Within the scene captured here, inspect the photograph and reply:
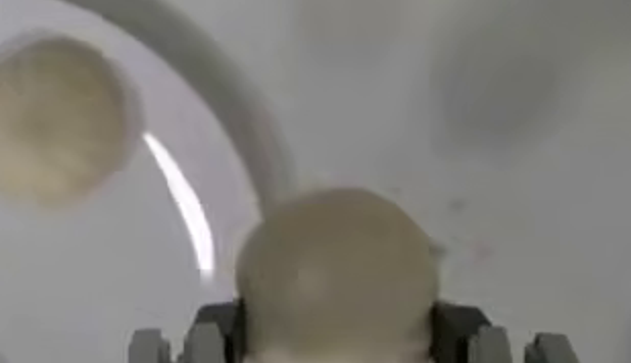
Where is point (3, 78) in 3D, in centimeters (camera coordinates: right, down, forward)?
(-17.7, -5.9, 37.3)

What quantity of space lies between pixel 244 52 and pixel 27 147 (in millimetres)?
139

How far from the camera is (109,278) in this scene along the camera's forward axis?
0.41 metres

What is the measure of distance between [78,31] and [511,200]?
11.64 inches

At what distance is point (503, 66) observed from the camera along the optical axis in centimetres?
43.7

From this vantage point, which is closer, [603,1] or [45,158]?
[45,158]

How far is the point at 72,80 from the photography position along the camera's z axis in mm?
377

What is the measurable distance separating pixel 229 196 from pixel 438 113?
145 millimetres

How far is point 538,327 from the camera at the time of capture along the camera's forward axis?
1.564 ft

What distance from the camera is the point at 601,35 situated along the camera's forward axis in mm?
446

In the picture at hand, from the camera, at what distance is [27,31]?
0.37 meters

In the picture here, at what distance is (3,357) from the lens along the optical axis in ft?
1.34

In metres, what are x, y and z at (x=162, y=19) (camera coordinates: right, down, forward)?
(-0.091, -0.096, 0.392)

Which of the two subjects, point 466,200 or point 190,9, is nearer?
point 190,9

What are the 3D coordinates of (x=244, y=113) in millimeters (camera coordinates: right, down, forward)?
(-44, -42, 411)

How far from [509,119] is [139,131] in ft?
0.78

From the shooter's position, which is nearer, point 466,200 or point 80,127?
point 80,127

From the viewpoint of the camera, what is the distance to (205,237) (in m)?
0.40

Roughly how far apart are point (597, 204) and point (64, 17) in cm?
36.7

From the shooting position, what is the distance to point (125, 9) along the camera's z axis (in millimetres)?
387

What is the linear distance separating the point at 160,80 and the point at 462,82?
0.631 ft
